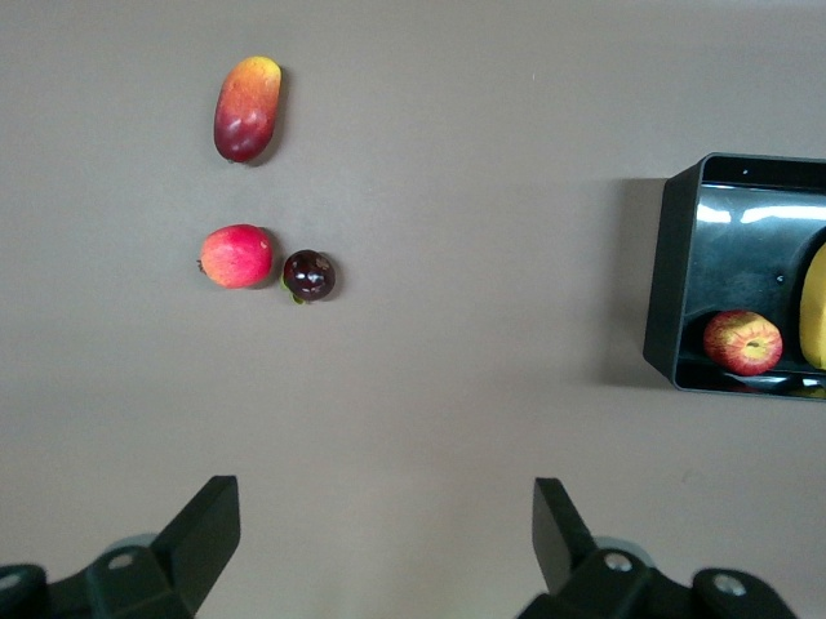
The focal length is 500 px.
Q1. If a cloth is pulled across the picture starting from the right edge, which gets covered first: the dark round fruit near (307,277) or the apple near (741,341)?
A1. The apple.

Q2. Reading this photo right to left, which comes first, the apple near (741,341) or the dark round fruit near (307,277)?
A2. The apple.

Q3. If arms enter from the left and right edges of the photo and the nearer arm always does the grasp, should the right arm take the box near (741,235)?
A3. Yes.

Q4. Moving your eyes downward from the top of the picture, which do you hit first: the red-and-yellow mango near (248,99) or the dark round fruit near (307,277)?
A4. The red-and-yellow mango.

